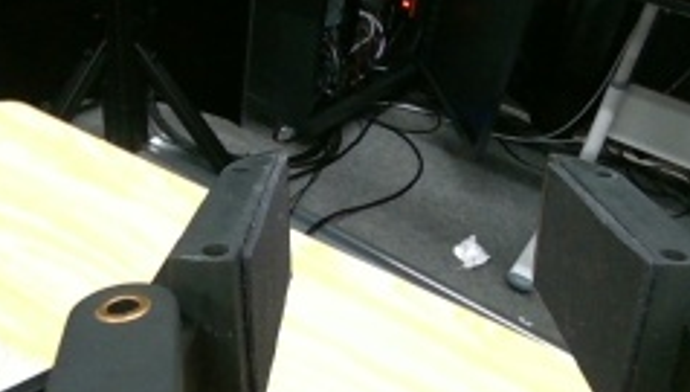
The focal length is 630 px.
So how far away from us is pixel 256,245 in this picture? Approximately 7.8 cm
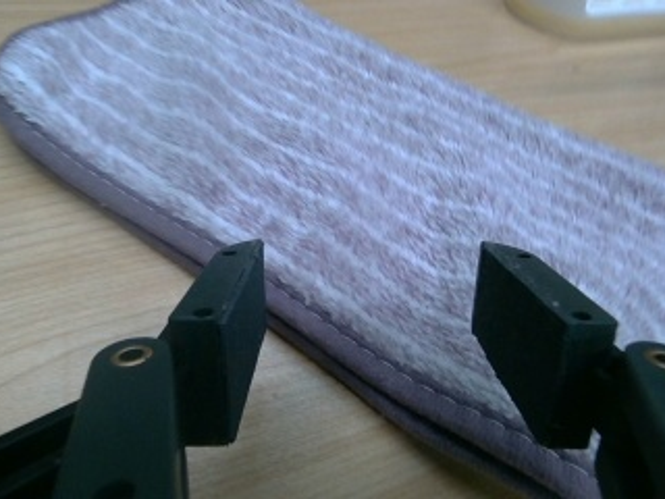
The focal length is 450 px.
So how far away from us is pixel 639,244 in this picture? Approximately 17.6 cm
